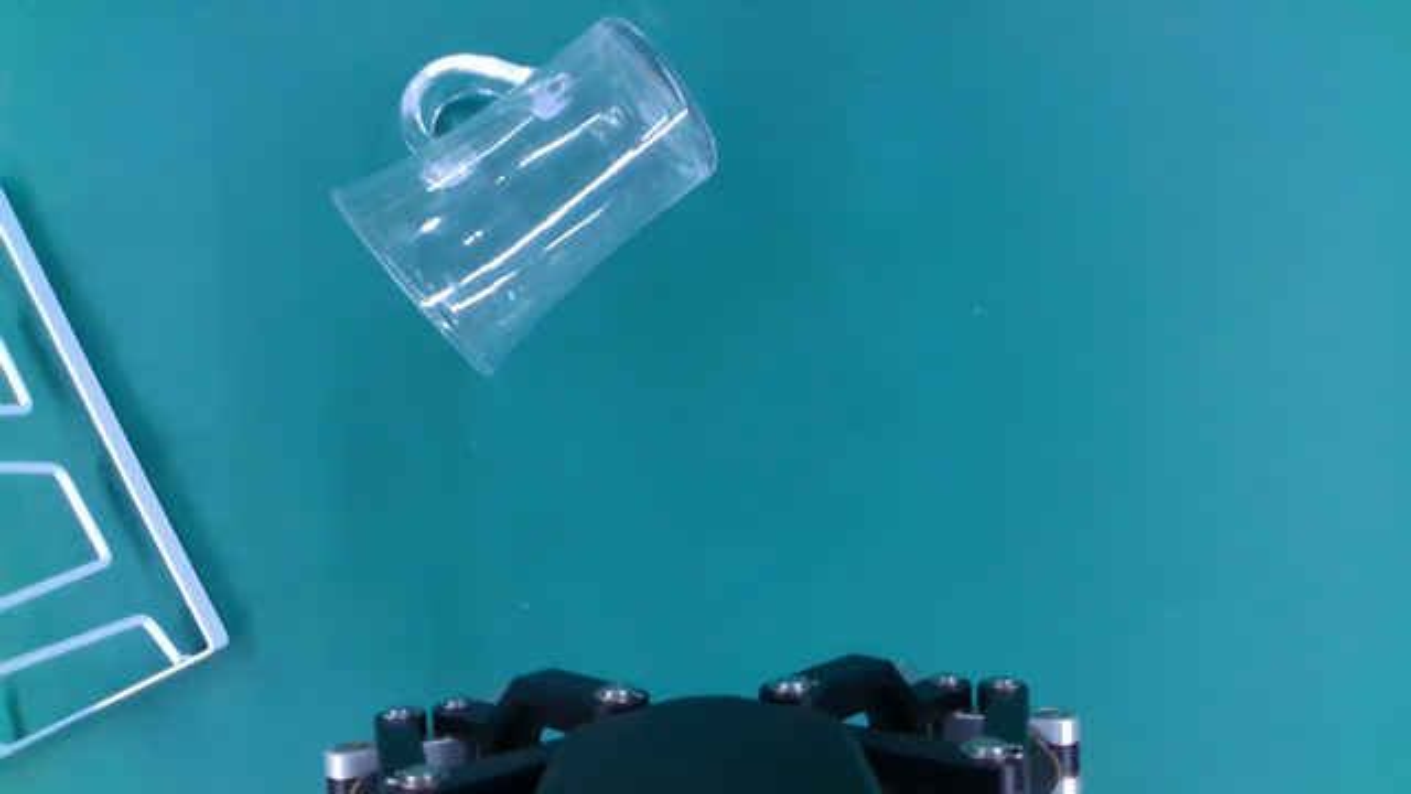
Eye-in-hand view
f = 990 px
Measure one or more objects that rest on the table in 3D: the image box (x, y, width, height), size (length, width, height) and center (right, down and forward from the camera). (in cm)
- clear glass mug: [333, 18, 384, 357]; [13.6, 11.8, 5.2]; [-8.0, -10.0, 42.0] cm

